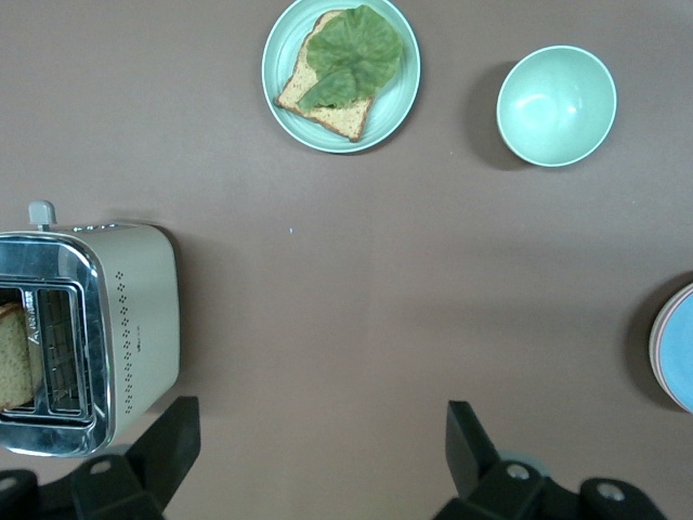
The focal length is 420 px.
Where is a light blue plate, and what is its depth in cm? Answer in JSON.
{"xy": [393, 103], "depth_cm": 53.4}
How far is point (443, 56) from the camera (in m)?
0.53
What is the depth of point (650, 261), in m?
0.55
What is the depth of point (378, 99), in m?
0.54
